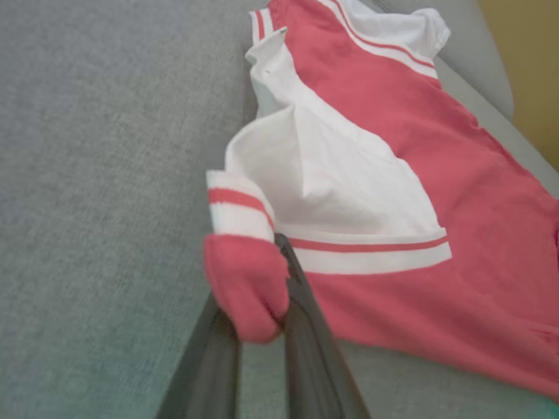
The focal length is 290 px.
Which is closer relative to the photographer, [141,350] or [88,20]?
[141,350]

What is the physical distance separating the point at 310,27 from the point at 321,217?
0.150 m

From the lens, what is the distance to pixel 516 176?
0.324m

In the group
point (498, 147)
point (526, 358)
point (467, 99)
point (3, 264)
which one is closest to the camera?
point (3, 264)

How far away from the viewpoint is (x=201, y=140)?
14.5 centimetres

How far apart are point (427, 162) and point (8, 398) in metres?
0.270

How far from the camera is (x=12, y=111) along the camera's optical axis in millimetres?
107

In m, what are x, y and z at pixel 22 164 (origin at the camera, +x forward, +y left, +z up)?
(0.103, 0.101, 0.018)

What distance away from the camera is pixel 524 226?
29.8cm

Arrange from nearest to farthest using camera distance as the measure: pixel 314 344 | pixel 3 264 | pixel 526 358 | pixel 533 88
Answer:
pixel 314 344
pixel 3 264
pixel 526 358
pixel 533 88

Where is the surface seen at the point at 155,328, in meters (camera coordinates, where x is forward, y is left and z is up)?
(0.111, 0.051, -0.049)

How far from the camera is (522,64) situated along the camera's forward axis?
73.8 centimetres

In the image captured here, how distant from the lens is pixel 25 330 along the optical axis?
8.9 cm

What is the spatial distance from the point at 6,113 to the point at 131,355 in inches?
4.33

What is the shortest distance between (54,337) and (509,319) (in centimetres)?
27.9

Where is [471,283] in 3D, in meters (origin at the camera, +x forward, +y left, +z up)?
(0.218, -0.146, -0.056)

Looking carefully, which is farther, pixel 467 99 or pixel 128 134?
pixel 467 99

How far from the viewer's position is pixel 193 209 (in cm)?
13.2

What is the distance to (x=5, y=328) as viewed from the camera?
0.284ft

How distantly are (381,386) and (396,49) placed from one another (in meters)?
0.258

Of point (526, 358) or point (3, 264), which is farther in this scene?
point (526, 358)

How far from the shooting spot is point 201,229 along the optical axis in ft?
0.430

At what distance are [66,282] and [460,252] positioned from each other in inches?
9.80
